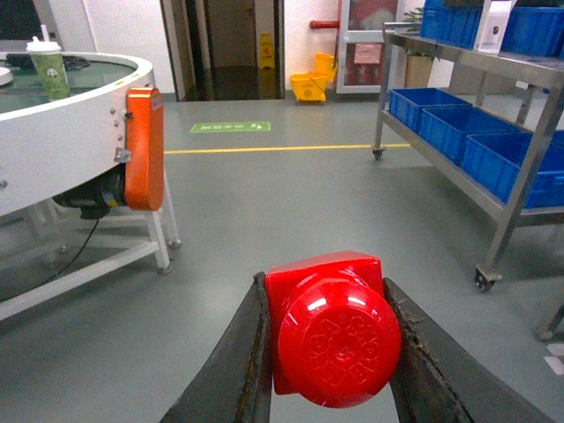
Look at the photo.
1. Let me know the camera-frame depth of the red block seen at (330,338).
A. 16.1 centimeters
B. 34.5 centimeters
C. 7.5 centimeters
C.
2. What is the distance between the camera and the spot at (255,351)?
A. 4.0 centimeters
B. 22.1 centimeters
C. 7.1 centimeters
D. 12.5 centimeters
C.
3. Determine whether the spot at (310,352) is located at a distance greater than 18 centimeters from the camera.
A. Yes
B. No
B.
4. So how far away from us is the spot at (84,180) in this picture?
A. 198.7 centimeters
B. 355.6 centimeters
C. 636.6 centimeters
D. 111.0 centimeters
D.
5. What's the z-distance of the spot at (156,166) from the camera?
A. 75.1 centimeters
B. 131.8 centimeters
B.
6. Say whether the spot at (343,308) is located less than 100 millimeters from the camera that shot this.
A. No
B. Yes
B.
